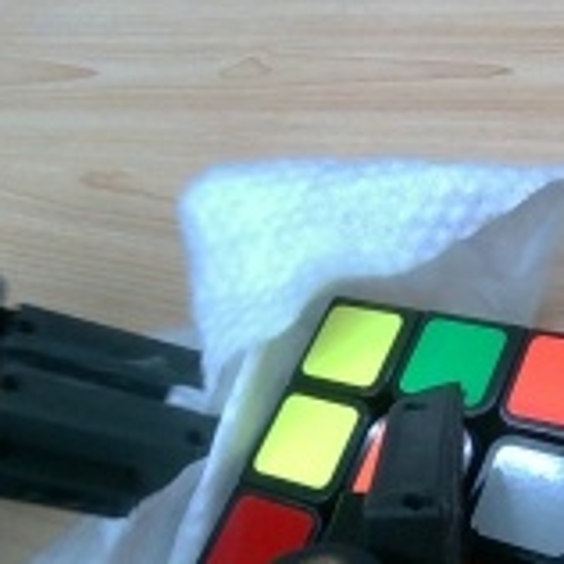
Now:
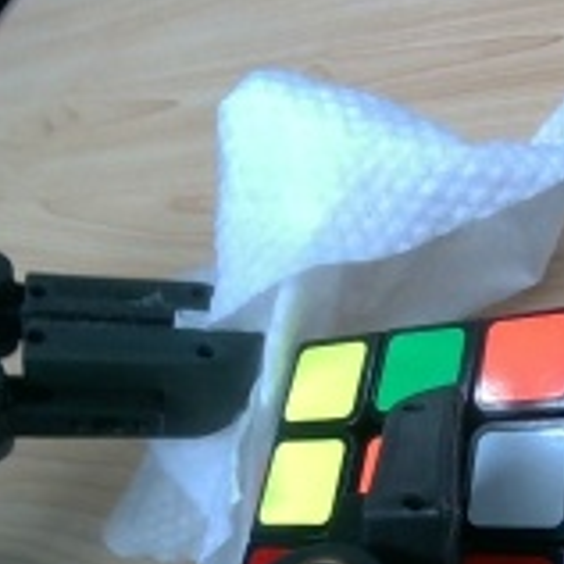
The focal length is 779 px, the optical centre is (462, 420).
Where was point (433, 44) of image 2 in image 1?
[380, 56]
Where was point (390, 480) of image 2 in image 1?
on the gripper
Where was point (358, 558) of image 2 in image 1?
on the gripper
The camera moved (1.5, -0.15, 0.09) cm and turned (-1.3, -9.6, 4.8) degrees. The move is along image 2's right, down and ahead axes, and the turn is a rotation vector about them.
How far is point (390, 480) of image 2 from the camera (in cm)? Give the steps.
Match in image 1: it moves with the camera, so can't triangulate
Depth ≈ 8.0 cm
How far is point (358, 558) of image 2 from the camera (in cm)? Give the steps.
Match in image 1: it moves with the camera, so can't triangulate
Depth ≈ 7.2 cm
